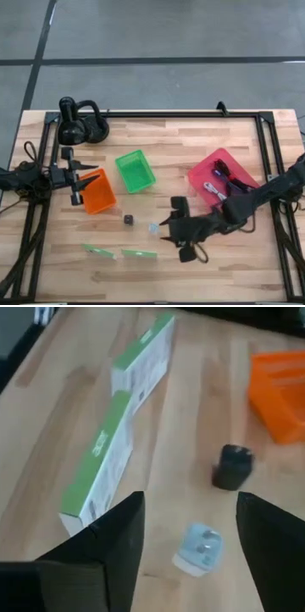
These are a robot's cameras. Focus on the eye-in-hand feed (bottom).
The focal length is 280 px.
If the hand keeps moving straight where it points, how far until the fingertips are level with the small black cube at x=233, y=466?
156 mm

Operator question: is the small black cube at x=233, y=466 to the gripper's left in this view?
no

